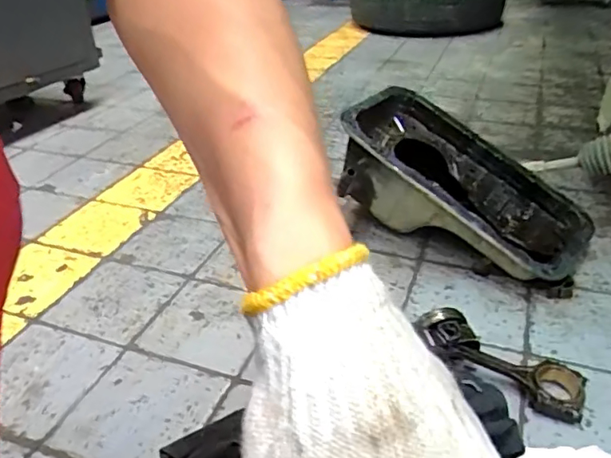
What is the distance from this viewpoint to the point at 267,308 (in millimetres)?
179

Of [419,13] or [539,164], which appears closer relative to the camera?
[539,164]

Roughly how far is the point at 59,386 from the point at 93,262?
27.8 cm

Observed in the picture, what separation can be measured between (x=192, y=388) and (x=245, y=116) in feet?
1.619

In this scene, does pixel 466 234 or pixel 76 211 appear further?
pixel 76 211

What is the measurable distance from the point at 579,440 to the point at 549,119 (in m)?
0.964

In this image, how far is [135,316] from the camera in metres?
0.745

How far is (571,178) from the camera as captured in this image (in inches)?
40.73

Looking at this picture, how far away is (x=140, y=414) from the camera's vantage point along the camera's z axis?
60.0cm

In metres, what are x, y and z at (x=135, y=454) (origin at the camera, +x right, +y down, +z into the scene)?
(-0.174, 0.231, 0.558)

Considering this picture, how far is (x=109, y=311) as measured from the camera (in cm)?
75.1

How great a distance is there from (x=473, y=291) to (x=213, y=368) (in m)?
0.373

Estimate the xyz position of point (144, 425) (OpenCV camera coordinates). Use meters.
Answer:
(-0.174, 0.212, 0.587)

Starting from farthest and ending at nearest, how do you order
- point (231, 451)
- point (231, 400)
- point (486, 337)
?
point (486, 337) → point (231, 400) → point (231, 451)

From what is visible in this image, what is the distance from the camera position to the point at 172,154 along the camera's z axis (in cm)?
121.1

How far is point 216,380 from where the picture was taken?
64.1 cm

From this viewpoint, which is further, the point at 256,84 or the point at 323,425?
the point at 256,84

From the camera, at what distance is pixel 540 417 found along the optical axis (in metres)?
0.581

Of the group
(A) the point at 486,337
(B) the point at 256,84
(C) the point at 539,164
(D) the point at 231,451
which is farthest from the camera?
(C) the point at 539,164

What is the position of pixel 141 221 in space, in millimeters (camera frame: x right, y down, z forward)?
(-288, -13, 957)

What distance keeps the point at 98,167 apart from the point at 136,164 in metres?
0.081

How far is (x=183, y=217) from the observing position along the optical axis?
38.67 inches

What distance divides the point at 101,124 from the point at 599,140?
114.8 cm
